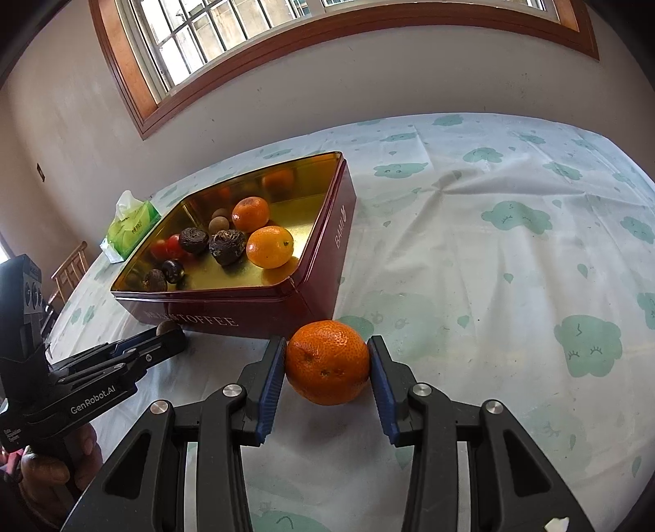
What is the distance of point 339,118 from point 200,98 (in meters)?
0.445

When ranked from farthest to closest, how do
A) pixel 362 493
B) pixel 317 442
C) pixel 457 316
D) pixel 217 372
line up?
pixel 217 372 > pixel 457 316 > pixel 317 442 > pixel 362 493

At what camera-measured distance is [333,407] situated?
0.391ft

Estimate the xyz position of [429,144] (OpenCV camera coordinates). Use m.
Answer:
(0.146, -0.191, 0.301)

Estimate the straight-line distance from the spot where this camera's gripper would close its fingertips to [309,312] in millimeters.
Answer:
22

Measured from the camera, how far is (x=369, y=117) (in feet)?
1.740

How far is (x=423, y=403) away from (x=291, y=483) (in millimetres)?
84

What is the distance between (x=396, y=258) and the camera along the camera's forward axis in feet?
0.578

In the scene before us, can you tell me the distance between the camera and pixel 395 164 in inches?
11.19

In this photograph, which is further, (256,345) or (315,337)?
(256,345)

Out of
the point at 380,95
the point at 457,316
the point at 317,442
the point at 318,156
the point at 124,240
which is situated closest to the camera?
the point at 317,442

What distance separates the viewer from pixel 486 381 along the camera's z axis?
0.328 ft

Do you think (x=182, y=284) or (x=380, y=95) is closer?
(x=182, y=284)

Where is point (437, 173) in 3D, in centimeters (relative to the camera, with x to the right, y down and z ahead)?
(11.7, -11.2, 23.2)

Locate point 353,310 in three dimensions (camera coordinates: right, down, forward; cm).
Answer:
(1.7, 2.0, 15.7)

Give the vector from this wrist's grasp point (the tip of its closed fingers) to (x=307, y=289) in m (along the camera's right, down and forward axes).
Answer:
(-0.011, -0.031, 0.000)

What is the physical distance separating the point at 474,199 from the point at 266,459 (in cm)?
25.5

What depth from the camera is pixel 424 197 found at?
208 mm

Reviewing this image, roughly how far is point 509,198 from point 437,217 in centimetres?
8.4

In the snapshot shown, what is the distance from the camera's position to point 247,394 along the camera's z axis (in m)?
0.074

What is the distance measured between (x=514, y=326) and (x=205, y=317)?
0.640 ft

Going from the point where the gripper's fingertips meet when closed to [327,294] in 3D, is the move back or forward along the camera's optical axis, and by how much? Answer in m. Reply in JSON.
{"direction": "forward", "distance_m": 0.023}

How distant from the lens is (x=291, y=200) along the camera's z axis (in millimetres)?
283

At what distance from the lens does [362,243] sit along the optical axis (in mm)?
199

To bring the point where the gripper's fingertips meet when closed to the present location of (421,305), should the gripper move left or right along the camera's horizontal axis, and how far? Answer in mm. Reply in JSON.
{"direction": "right", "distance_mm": 56}

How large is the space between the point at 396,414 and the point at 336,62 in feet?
2.195

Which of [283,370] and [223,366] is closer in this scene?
[283,370]
